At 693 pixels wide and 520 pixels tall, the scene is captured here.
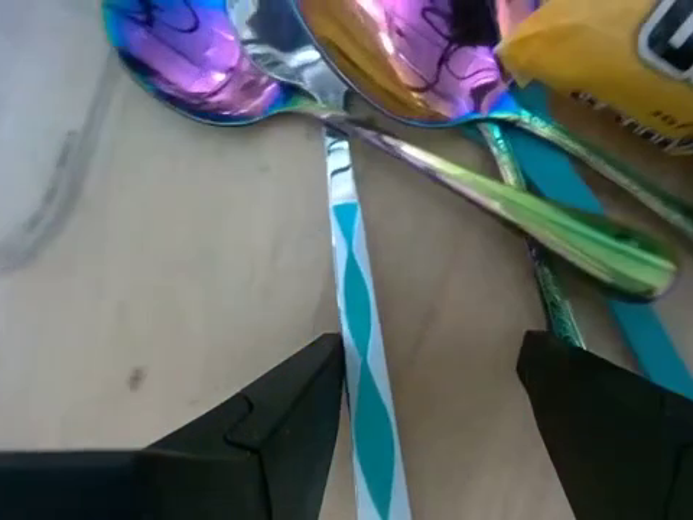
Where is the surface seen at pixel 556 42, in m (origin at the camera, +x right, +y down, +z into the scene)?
(0.039, -0.040, 0.084)

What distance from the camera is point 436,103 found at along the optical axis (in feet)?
0.322

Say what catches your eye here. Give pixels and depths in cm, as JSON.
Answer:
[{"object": "striped straw", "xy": [354, 295], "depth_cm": 10.0}]

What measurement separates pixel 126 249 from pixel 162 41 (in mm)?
46

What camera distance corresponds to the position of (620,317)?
3.74 inches

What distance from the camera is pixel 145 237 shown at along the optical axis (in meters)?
0.108

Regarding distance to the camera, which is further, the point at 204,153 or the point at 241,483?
the point at 204,153

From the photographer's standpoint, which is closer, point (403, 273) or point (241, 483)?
point (241, 483)

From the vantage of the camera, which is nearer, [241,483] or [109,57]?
[241,483]

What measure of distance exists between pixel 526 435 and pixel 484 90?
2.98 inches

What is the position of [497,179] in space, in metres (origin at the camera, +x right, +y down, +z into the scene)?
(0.034, -0.018, 0.101)

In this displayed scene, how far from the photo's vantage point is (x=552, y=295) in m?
0.097

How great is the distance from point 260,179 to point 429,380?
0.191ft

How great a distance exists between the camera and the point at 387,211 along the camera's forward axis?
103 millimetres

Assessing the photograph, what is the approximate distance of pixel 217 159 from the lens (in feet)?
0.350

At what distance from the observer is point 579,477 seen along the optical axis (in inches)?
3.12

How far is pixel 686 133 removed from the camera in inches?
3.30

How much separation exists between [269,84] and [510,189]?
5.7 centimetres
